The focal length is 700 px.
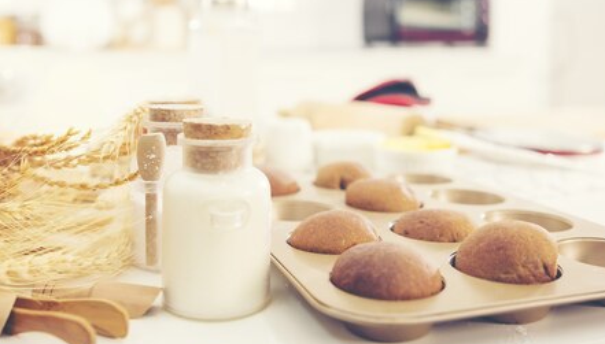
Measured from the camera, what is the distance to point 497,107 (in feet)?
12.2

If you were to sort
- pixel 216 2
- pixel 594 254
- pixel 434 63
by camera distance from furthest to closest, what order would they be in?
pixel 434 63 > pixel 216 2 > pixel 594 254

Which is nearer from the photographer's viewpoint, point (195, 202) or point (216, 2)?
point (195, 202)

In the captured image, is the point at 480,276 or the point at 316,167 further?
the point at 316,167

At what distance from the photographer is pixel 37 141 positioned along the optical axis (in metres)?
0.56

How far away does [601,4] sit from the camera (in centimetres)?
483

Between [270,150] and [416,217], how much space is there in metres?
0.53

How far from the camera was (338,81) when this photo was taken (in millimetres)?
3345

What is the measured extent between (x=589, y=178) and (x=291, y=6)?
8.81 feet

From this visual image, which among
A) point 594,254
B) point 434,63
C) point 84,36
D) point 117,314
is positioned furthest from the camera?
point 434,63

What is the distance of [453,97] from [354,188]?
2.88 meters

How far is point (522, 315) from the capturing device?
0.56m

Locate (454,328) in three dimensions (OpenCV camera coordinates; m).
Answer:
(0.12, 0.12, 0.56)

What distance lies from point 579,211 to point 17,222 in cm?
73

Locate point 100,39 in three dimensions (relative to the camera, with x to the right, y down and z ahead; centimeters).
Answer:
(-89, -59, 303)

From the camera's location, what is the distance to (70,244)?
1.80 feet

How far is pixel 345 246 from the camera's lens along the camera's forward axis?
0.65 m

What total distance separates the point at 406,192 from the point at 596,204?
0.34 m

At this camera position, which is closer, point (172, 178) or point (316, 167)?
point (172, 178)

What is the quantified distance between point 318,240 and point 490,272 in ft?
0.51

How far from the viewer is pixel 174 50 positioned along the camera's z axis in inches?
124

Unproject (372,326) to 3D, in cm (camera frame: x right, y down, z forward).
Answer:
(5, 11, 52)

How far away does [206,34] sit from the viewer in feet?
3.63
